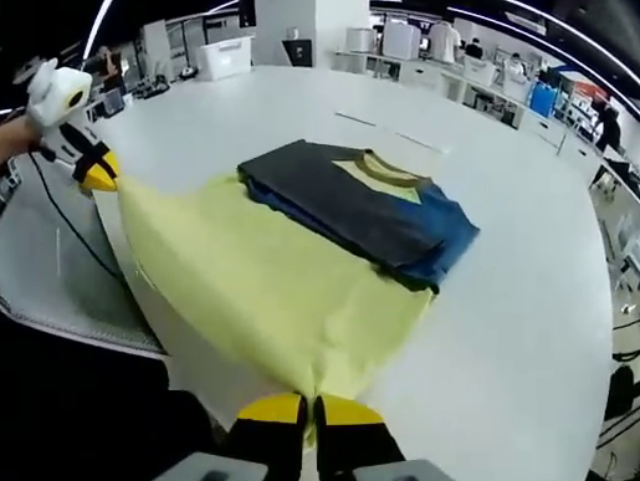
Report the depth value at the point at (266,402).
roughly 3.5 in
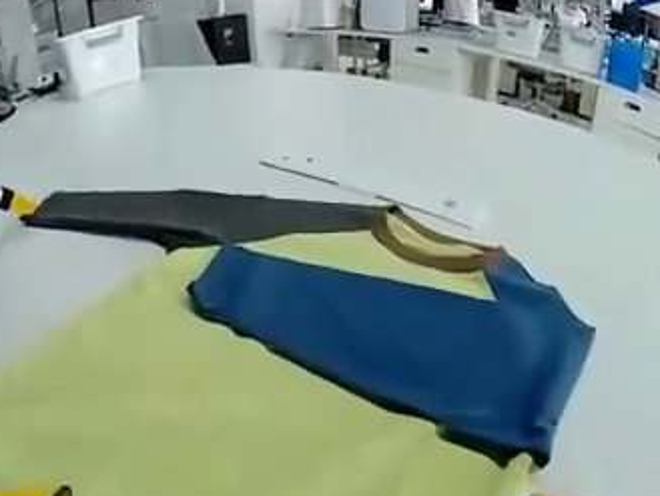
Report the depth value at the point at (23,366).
roughly 10.1 in
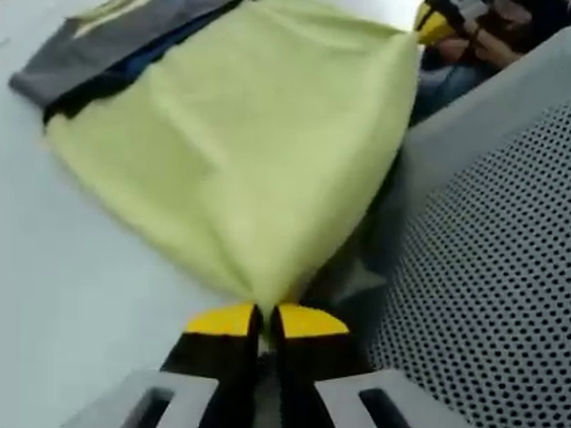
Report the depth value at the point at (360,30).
roughly 9.7 in
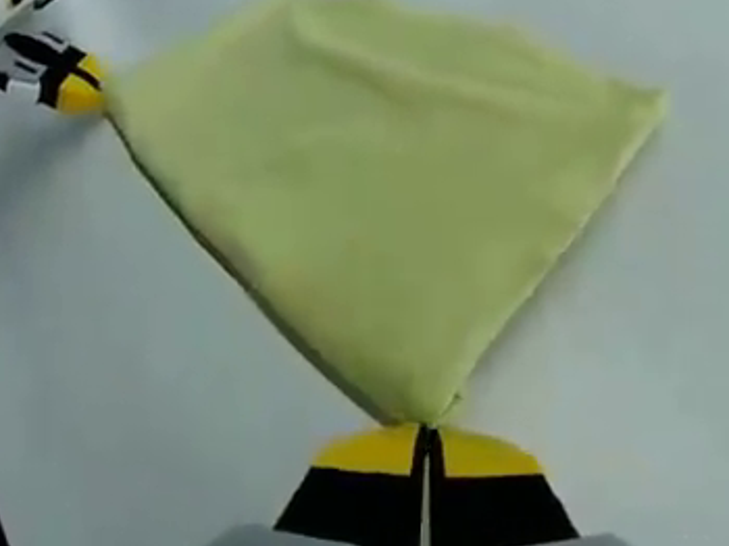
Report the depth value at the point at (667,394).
roughly 4.7 in
